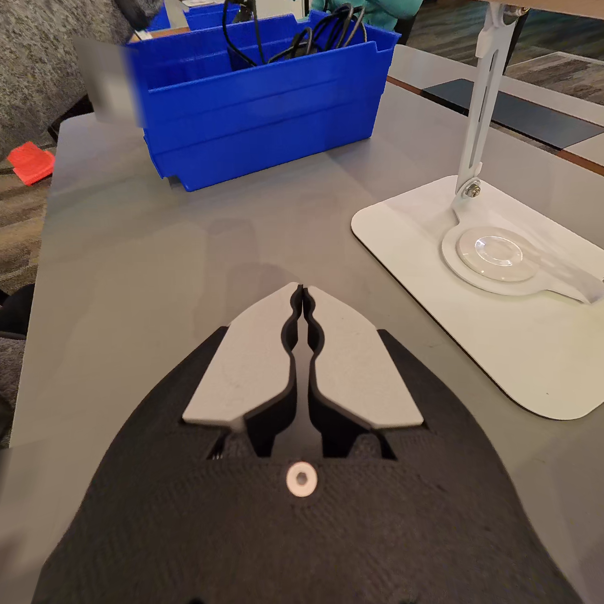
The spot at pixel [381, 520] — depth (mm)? Somewhere near 45 mm.
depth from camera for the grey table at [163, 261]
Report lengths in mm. Around 247 mm.
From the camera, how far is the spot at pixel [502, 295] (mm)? Roughly 198 mm from the viewpoint.
